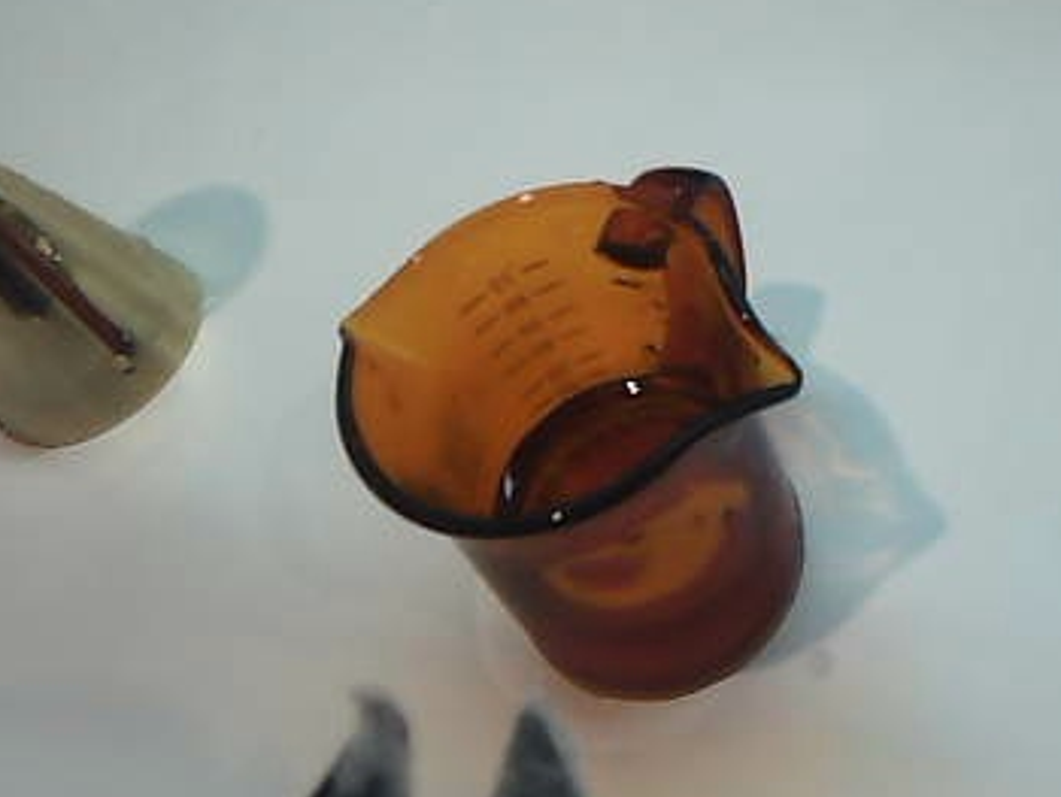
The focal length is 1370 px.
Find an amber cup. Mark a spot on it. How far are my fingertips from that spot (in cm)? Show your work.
Where the fingertips would meet: pixel (461, 732), depth ≈ 9.6 cm
Amber cup: pixel (550, 380), depth ≈ 23.0 cm
Forward = object depth - fingertip depth = 23.0 - 9.6 = 13.4 cm
Right of the fingertips ≈ 0.2 cm
Down from the fingertips ≈ -0.6 cm
Distance = √(forward² + right² + down²) = √(13.4² + 0.2² + (-0.6)²) = 13.4 cm
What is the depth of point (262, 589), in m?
0.255
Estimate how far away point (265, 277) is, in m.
0.310
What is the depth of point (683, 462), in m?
0.175
